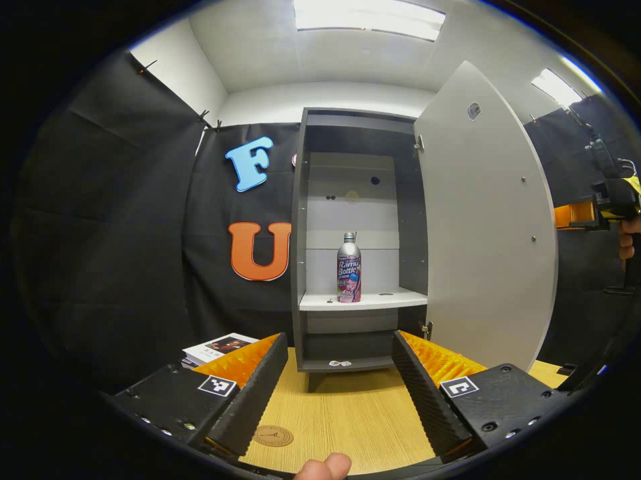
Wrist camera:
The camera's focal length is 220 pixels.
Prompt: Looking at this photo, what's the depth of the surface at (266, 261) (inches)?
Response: About 34.9 in from the camera.

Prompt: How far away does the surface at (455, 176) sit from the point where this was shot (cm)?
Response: Roughly 36.5 cm.

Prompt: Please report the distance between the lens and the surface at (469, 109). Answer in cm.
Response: Its depth is about 26.8 cm.

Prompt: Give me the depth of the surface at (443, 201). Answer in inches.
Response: 16.5 in or so.

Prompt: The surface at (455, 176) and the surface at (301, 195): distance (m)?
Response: They're about 0.374 m apart.

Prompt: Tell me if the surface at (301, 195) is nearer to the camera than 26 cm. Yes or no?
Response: no

